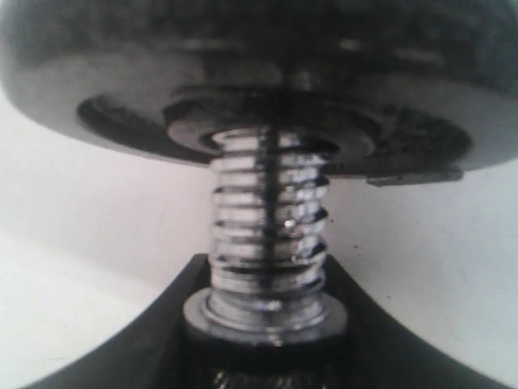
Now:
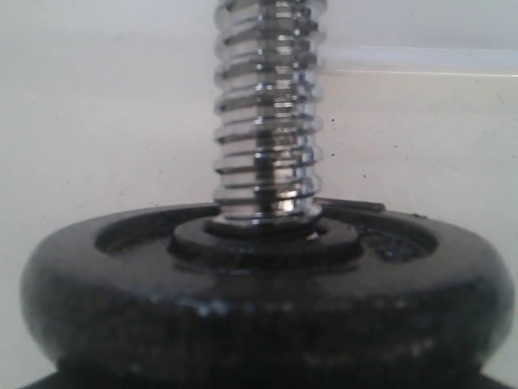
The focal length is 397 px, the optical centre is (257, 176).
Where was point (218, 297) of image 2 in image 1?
on the gripper
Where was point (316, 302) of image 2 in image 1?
on the gripper
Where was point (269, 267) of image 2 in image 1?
on the gripper
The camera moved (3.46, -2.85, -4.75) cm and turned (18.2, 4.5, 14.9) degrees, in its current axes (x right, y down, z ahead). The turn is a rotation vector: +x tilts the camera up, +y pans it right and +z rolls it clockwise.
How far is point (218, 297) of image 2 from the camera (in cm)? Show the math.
Same point in image 1: it moves with the camera, so can't triangulate
Depth ≈ 8.0 cm
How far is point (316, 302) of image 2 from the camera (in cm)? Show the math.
Same point in image 1: it moves with the camera, so can't triangulate
Depth ≈ 8.0 cm
